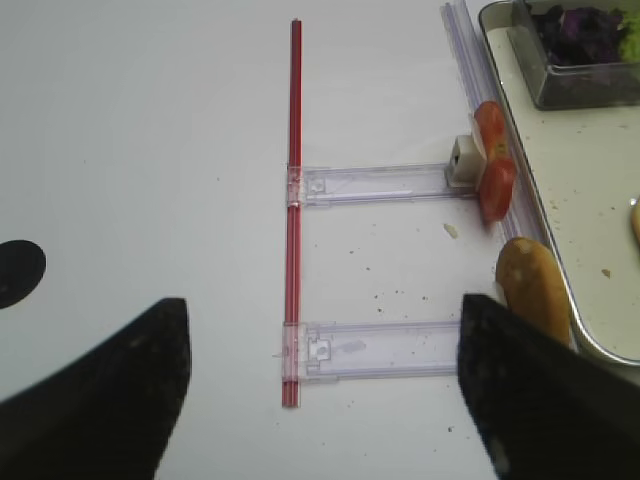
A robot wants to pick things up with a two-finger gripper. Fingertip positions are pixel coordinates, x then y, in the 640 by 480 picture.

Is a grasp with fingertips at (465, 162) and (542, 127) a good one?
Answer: No

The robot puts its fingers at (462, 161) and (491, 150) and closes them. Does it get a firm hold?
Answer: No

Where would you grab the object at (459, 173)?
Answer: [[428, 172], [530, 161]]

